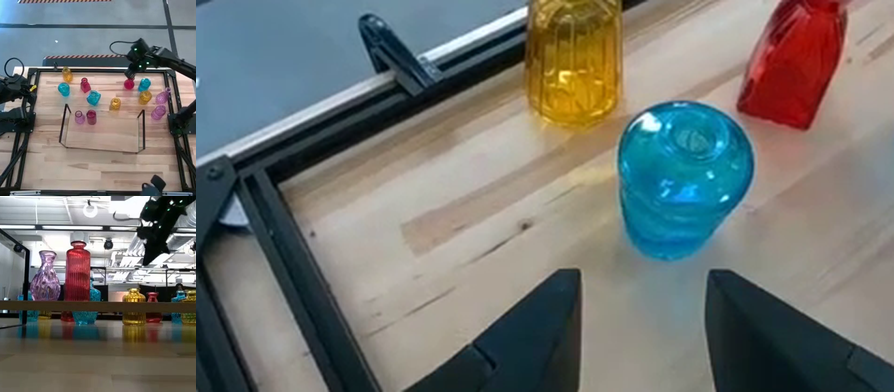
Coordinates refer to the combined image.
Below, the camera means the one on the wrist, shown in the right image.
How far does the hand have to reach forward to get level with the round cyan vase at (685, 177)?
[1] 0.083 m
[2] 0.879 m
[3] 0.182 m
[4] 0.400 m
3
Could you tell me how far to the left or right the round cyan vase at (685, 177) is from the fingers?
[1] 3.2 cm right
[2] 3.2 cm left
1
